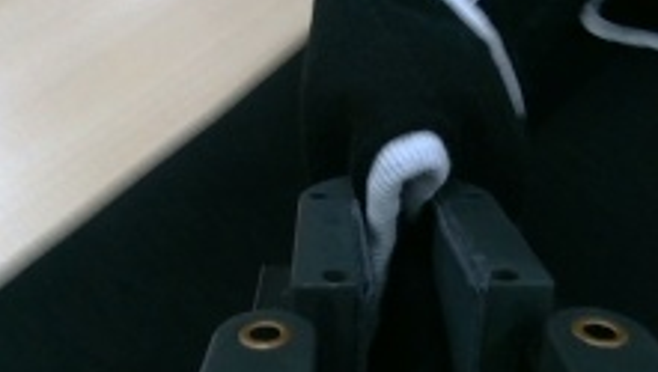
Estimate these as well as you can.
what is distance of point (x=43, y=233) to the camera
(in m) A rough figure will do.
~0.21 metres
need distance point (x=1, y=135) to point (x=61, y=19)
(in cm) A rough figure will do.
~7 centimetres
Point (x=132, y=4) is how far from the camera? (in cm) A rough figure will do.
~29 centimetres
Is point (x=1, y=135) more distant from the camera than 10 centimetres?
Yes
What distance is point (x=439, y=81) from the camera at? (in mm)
~129 millimetres
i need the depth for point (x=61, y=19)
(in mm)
~288 millimetres
